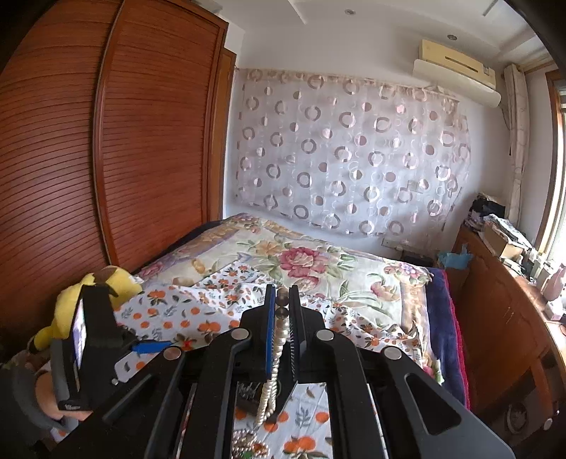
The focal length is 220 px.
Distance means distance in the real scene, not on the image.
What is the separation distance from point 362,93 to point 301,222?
4.548ft

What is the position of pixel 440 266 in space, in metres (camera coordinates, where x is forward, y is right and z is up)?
(1.380, 1.257, -0.226)

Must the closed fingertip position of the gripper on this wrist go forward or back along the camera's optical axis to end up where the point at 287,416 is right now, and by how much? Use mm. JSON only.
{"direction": "forward", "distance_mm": 117}

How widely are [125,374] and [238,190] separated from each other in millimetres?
2183

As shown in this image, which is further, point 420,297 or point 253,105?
point 253,105

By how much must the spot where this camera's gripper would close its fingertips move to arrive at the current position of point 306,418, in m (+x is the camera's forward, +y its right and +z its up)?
(0.115, 0.037, -0.237)

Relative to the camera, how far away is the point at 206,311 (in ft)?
1.406

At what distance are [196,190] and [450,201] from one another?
204.7 cm

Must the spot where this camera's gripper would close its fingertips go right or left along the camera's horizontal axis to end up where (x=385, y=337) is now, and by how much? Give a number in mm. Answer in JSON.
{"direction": "right", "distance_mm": 363}

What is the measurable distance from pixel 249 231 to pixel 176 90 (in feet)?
3.060

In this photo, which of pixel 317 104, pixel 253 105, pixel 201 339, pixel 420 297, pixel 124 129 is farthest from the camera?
pixel 253 105

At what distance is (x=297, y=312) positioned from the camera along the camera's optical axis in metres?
0.093

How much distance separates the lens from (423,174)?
5.058ft

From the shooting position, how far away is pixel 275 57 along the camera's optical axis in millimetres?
1606

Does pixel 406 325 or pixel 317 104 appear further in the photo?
pixel 317 104

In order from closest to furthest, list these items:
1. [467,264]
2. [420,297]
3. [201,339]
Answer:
[201,339] → [420,297] → [467,264]

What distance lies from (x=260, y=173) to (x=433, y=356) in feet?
6.728

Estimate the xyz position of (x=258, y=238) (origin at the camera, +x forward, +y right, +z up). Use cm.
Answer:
(129.6, -13.8, -0.2)

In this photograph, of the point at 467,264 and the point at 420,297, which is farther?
the point at 467,264

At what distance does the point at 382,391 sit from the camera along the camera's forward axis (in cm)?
5.5

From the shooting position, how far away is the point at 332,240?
6.939 feet

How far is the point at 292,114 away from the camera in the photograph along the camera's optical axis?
1.787m

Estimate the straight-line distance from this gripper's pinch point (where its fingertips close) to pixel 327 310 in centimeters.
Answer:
76.3

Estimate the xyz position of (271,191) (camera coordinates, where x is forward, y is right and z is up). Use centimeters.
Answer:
(215.6, -10.1, 47.3)

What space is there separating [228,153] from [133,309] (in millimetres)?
2082

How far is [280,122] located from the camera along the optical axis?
6.081 feet

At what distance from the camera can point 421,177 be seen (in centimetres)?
155.8
